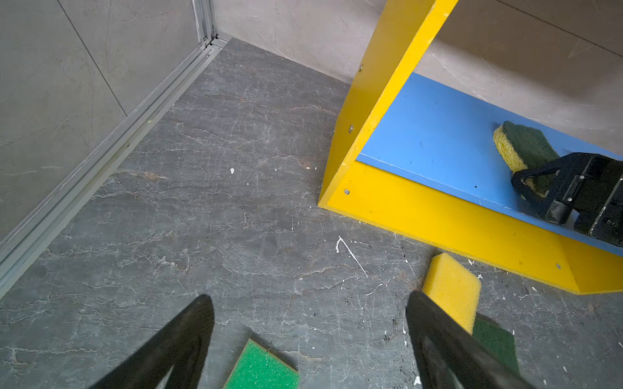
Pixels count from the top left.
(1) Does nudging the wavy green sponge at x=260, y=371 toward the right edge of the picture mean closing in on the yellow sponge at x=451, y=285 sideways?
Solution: Yes.
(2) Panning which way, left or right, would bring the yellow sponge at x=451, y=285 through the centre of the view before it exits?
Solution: Right.
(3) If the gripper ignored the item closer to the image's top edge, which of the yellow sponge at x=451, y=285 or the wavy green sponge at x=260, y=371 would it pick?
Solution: The wavy green sponge.
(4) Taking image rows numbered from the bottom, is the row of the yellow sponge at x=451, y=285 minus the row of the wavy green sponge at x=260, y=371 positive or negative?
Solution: Positive.
